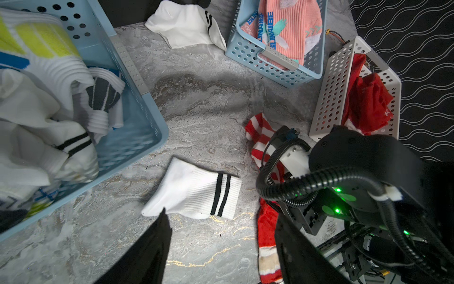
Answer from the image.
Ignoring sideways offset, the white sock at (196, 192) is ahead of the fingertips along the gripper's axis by 6 inches.
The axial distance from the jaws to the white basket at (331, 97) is 13 inches.
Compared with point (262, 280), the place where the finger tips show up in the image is higher.
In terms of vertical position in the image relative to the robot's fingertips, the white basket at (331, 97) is further up.
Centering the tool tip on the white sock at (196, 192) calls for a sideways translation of 2 inches to the left.
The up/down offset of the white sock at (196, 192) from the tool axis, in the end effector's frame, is 5 inches down.
